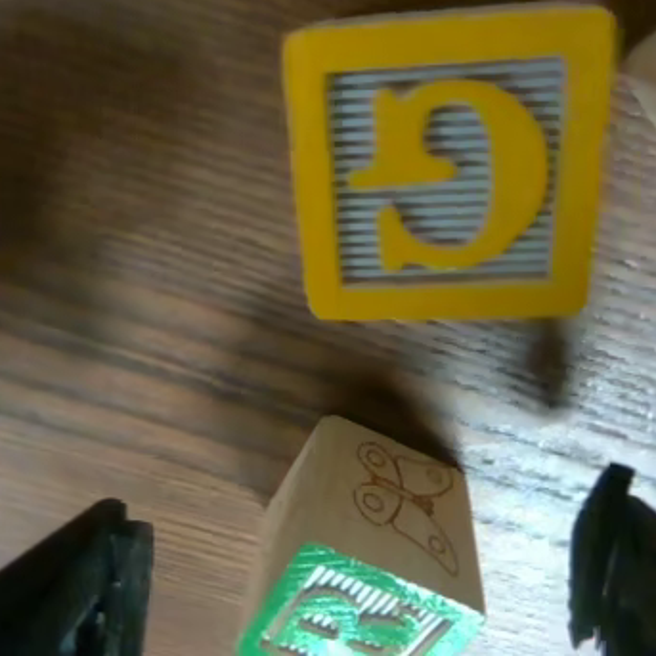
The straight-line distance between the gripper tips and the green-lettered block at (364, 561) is 0.8 cm.
